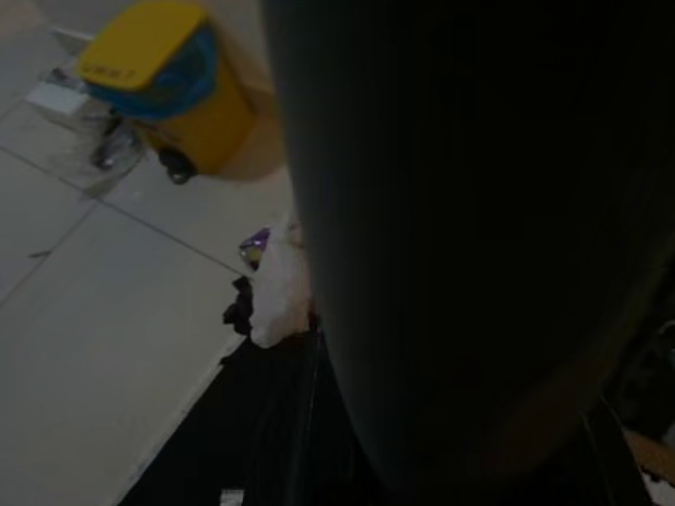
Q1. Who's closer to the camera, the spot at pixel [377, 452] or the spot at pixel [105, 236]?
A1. The spot at pixel [377, 452] is nearer the lens.

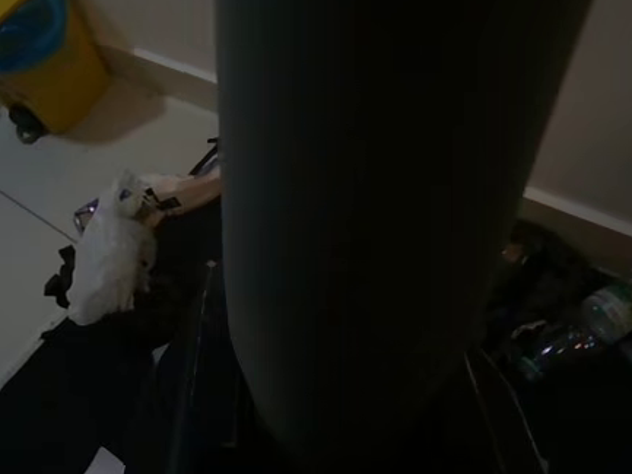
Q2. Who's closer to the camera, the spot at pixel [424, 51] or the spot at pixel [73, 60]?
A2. The spot at pixel [424, 51] is nearer the lens.

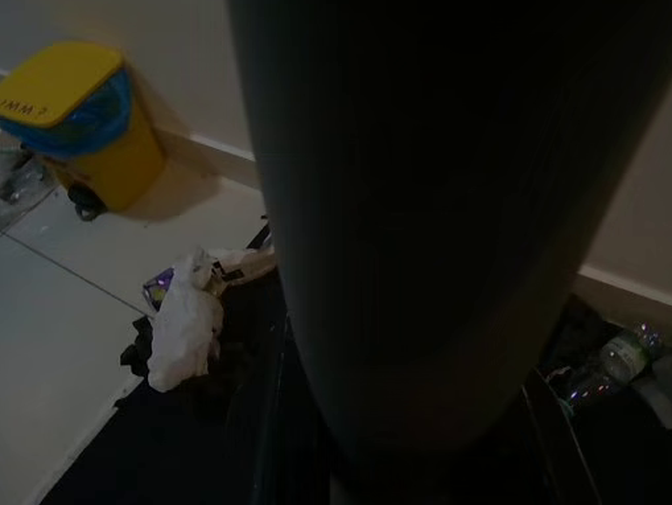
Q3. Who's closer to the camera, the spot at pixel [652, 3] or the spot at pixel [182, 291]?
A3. The spot at pixel [652, 3] is nearer the lens.

